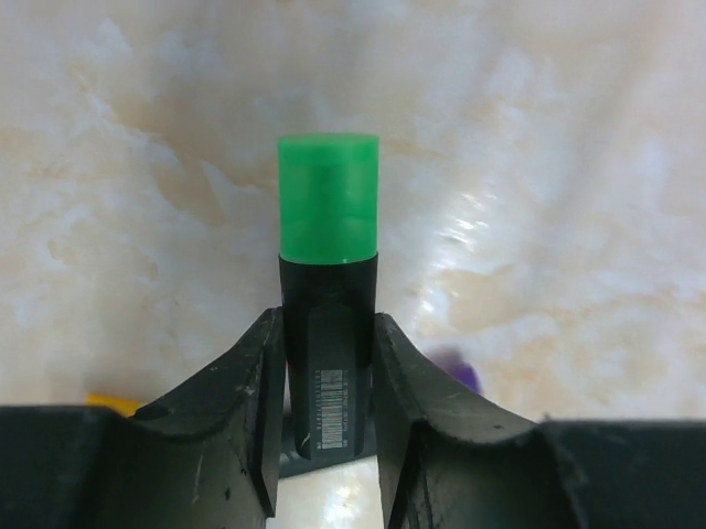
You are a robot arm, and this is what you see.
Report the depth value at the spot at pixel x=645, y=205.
roughly 18.5 centimetres

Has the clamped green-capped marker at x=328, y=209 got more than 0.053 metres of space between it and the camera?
yes

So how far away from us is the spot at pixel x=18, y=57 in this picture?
roughly 13.4 centimetres

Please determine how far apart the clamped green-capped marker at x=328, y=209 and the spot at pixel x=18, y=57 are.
roughly 10.6 centimetres

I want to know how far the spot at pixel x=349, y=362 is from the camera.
roughly 13.4 centimetres

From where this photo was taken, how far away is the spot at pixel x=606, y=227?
roughly 18.5 centimetres

